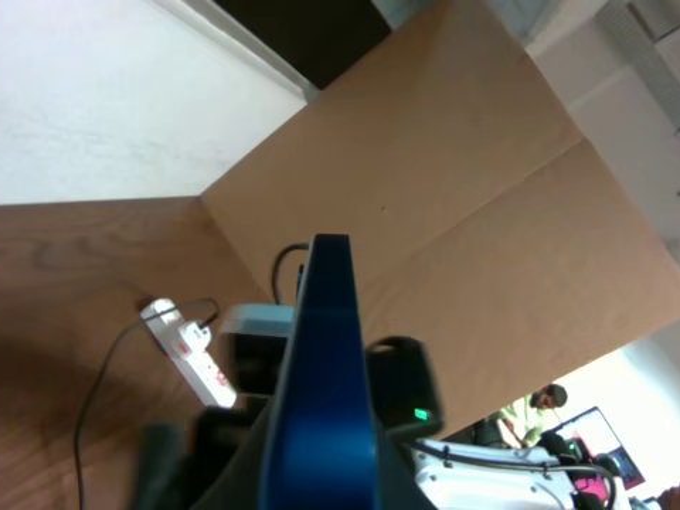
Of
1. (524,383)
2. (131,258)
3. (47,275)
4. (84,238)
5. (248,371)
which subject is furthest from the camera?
(524,383)

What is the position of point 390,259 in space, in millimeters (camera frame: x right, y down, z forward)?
(112, 11, 1046)

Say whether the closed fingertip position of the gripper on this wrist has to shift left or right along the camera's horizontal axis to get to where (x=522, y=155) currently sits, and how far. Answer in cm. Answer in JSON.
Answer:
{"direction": "right", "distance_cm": 37.1}

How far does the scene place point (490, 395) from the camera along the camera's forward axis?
1048 millimetres

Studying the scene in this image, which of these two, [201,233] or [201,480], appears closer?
[201,480]

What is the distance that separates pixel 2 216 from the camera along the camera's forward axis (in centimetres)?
59.1

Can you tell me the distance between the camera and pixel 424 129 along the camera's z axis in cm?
97.7

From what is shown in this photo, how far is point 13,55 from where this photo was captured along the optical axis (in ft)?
1.317

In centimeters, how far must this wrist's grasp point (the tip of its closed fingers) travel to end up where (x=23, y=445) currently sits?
50.3

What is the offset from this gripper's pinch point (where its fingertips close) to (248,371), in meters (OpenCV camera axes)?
(-0.041, 0.024, 0.131)

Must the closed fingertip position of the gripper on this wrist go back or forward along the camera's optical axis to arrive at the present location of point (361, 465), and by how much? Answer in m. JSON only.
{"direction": "back", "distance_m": 0.034}

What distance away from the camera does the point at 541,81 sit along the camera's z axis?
2.976ft

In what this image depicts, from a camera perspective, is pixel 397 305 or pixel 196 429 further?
pixel 397 305

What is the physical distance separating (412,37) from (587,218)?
20.10 inches

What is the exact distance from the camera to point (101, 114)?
56.5 centimetres

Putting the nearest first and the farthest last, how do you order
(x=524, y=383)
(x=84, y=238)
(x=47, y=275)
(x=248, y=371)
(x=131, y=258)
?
(x=248, y=371), (x=47, y=275), (x=84, y=238), (x=131, y=258), (x=524, y=383)

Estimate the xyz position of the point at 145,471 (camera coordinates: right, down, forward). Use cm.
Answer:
(-8.6, 9.5, 19.9)

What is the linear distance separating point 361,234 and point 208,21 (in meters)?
0.594

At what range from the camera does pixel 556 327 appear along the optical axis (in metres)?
0.992

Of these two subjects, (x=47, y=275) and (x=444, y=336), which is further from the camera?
(x=444, y=336)

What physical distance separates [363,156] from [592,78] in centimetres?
286.0

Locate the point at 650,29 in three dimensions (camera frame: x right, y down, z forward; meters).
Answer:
(1.896, -1.380, 2.854)

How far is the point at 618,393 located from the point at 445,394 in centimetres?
296.6

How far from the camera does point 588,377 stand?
3.399 meters

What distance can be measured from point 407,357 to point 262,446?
266mm

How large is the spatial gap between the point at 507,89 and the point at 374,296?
0.516 meters

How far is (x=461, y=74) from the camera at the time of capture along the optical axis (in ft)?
3.084
